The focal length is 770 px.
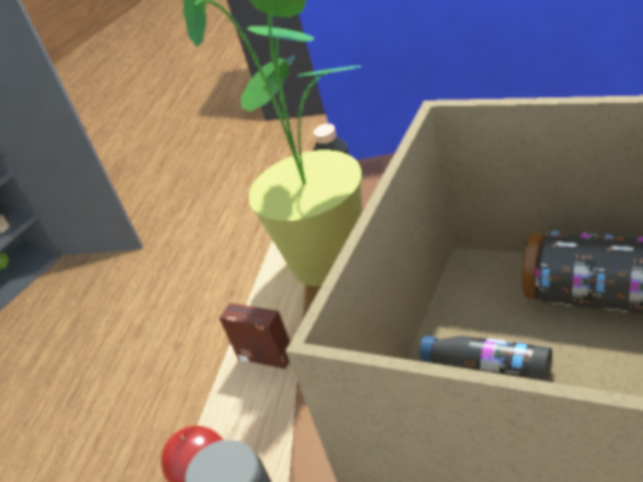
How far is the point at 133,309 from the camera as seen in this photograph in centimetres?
214.0

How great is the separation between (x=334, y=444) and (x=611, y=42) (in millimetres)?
850

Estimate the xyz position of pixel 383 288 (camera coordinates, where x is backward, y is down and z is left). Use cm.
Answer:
(-82.8, 5.1, -6.5)

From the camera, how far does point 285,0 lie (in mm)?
856

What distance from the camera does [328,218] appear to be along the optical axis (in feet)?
3.160

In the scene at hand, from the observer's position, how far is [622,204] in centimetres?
90.8

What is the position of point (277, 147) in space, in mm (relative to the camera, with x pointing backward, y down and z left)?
(-2632, -315, 151)

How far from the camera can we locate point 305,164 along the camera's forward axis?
1.047 metres

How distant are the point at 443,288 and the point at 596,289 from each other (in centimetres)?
19.3

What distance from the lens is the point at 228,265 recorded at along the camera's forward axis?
7.200 ft

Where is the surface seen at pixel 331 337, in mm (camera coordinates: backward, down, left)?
(-718, 90, -9)

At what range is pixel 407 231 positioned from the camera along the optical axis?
882 millimetres

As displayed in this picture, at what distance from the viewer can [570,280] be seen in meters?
0.870

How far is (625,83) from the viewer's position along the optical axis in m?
1.306
